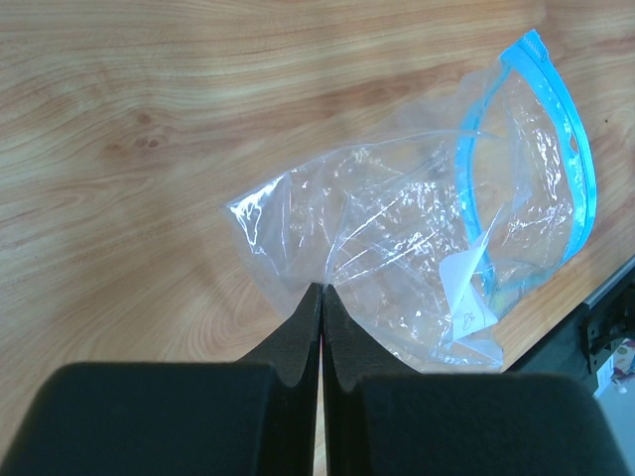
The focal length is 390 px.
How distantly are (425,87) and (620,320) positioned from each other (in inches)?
15.19

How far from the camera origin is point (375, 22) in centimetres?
23.4

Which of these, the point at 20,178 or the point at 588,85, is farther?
the point at 588,85

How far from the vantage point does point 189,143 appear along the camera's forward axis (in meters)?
0.185

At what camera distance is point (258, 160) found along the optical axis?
204 millimetres

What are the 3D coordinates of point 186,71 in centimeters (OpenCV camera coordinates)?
(-6.5, -7.9, 18.0)

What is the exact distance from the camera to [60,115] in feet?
0.512

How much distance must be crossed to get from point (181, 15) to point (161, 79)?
0.104ft

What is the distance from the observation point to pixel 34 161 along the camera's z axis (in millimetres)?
153

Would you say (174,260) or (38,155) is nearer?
(38,155)

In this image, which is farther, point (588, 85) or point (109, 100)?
point (588, 85)

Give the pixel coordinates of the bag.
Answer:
(426, 248)

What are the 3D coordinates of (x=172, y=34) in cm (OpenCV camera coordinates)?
(-6.9, -9.4, 17.5)

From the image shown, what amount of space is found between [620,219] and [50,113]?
0.550m

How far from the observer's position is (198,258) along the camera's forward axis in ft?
0.633

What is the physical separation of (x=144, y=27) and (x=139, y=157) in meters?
0.057

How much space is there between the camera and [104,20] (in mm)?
161

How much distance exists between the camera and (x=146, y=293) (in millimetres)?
182
